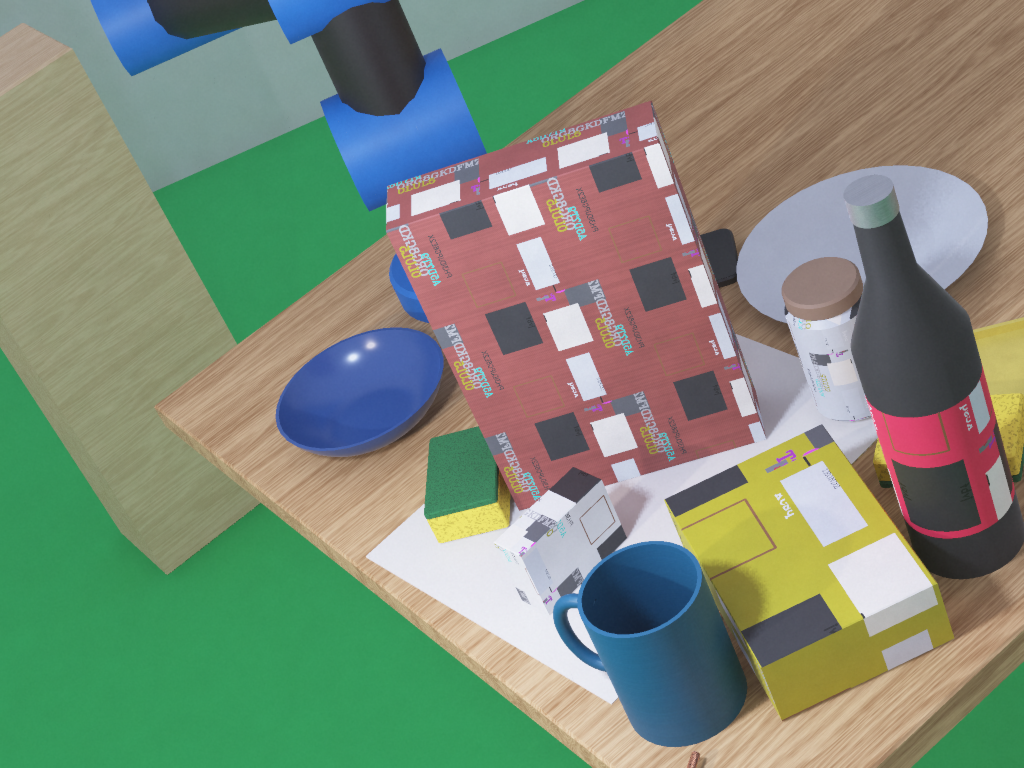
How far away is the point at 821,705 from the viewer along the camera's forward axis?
131.6cm

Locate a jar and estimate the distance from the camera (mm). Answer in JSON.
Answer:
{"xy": [827, 333], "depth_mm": 1447}

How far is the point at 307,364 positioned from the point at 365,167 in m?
0.182

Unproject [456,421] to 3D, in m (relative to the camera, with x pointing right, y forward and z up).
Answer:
(-0.046, 1.674, -0.031)

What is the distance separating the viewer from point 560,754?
2.582 m

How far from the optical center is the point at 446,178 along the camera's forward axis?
1419mm

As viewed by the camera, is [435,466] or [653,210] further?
[435,466]

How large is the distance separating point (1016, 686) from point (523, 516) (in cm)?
116.0

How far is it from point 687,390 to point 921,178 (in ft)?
1.098

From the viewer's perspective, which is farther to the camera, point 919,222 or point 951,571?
point 919,222

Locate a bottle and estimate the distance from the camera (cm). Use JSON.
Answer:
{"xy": [929, 400], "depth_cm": 125.6}

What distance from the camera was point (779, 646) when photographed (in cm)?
129.1

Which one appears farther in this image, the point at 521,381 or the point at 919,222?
the point at 919,222

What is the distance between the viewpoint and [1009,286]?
1.564 meters

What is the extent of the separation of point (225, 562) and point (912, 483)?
6.361ft

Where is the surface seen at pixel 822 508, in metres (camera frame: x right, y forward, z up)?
(0.210, 1.371, -0.084)

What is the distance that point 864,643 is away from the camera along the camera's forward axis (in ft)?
4.256

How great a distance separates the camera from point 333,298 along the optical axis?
1.877 m

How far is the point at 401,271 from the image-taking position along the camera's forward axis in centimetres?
180.6
